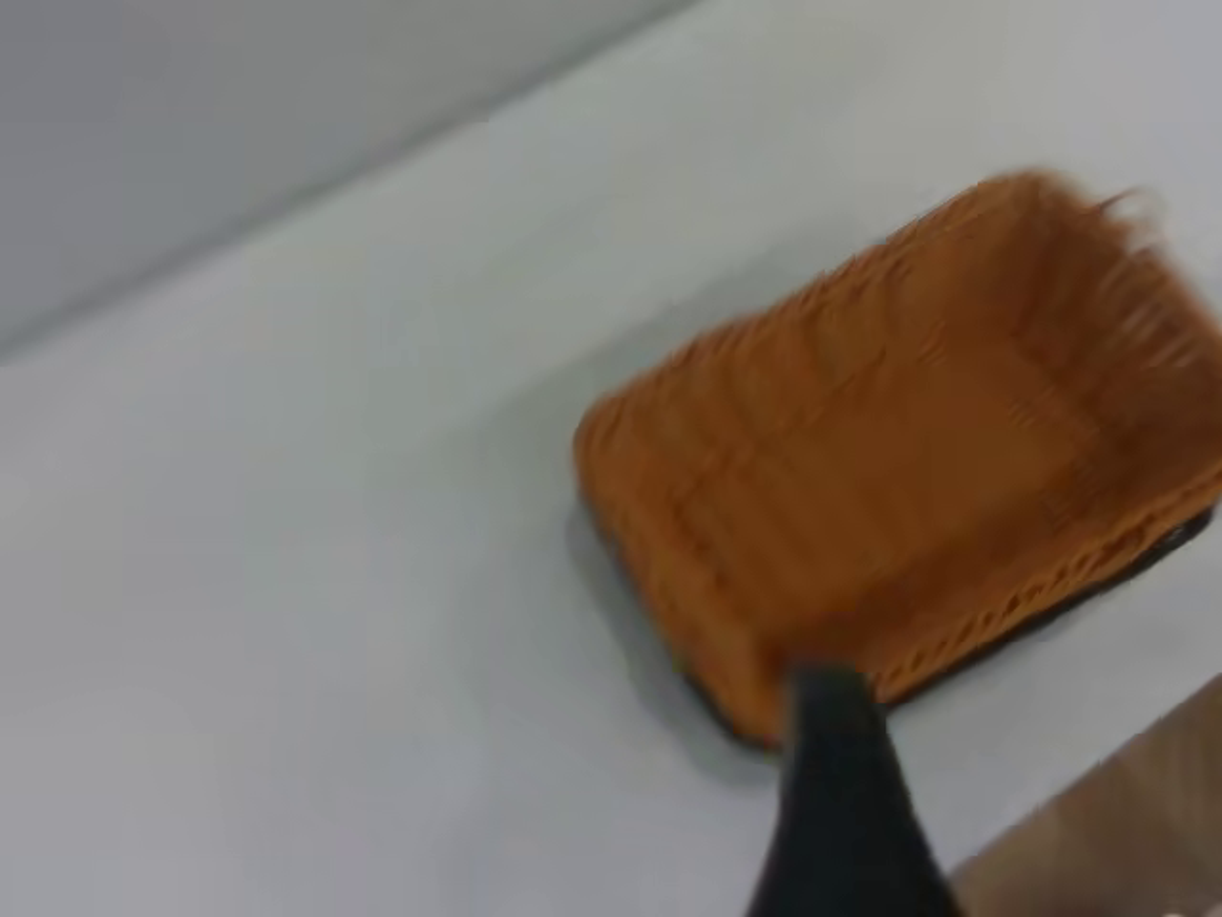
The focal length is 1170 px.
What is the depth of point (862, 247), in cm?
79.1
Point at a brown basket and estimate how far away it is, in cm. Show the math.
Pixel: (898, 461)
Edge pixels: (822, 275), (1021, 621)
Span in pixels = sqrt((1021 - 822)^2 + (621 - 275)^2) = 399 px
Actual span ≈ 22.0 cm
Depth = focal length * actual span / span in pixels = 1170 * 22.0 / 399 = 64.5 cm
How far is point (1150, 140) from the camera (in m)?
0.83
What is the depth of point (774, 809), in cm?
64.0
